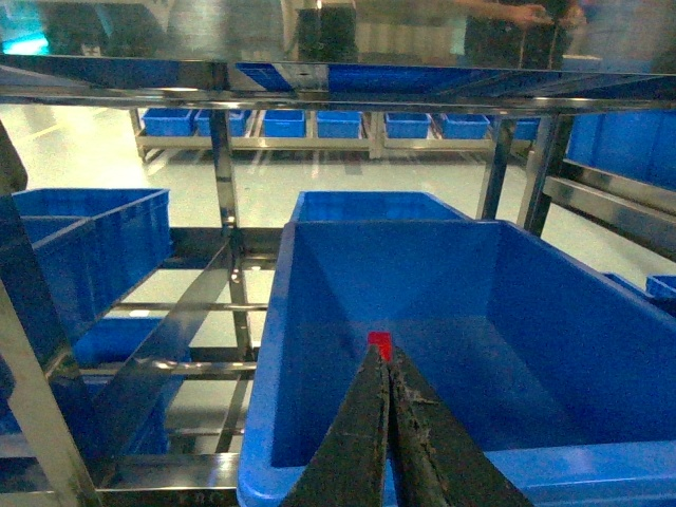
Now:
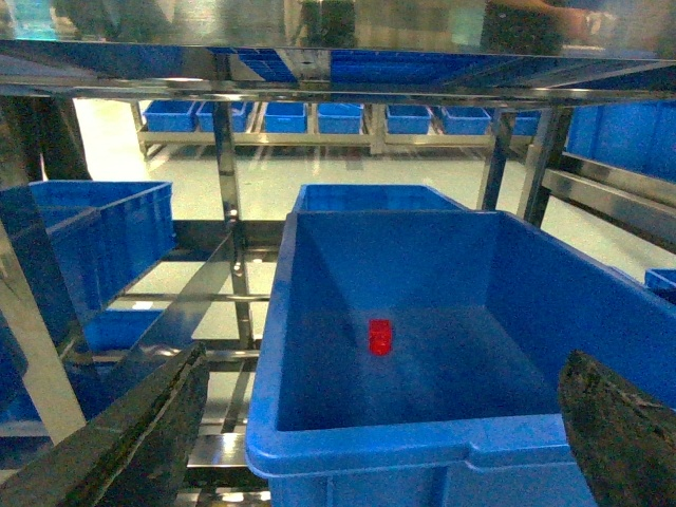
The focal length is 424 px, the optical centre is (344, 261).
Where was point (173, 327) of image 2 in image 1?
[170, 338]
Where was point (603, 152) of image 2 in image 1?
[604, 159]
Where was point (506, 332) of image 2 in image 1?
[508, 344]
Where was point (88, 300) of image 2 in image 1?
[82, 311]
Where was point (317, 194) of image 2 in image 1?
[315, 201]
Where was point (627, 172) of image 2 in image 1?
[629, 180]
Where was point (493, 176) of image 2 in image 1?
[494, 184]
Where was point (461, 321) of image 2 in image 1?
[462, 333]
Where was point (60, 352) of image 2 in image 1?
[46, 370]
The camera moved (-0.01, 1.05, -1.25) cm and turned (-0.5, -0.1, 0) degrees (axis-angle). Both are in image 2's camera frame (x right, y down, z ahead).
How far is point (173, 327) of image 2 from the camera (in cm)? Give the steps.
Match in image 1: (170, 338)
Lens distortion: small
With the camera's turn undone = (170, 338) rotated by (0.5, 0.1, 0) degrees = (171, 334)
Shift in y = 334 - 327 = 7 px, too small to triangulate
Estimated depth ≈ 65.5 cm
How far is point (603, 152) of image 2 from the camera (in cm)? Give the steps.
Match in image 1: (604, 159)
Lens distortion: small
With the camera's turn undone = (604, 159) rotated by (0.5, 0.1, 0) degrees = (606, 155)
Shift in x = 606 - 603 = 3 px, too small to triangulate
Estimated depth ≈ 95.9 cm
